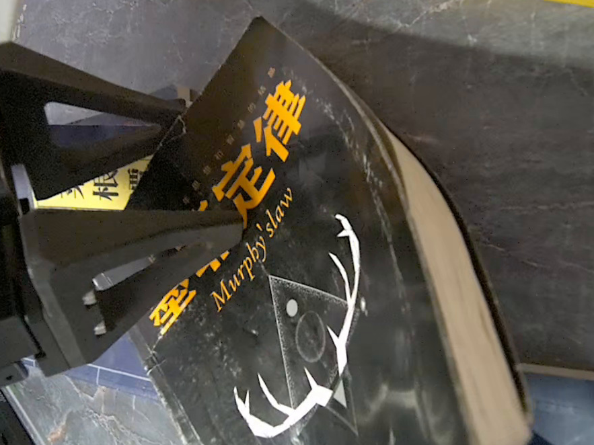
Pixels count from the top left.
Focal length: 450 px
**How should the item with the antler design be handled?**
Grip it gently, without bending the cover or pages.

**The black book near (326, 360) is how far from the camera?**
14.8 cm

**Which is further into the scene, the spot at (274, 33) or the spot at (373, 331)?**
the spot at (274, 33)

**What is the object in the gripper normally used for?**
Reading

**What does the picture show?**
A black gripper holds a worn black book with orange lettering and white antler-like shapes on its cover, above a dark marbled surface.

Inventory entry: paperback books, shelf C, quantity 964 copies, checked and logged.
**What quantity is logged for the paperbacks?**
964 copies

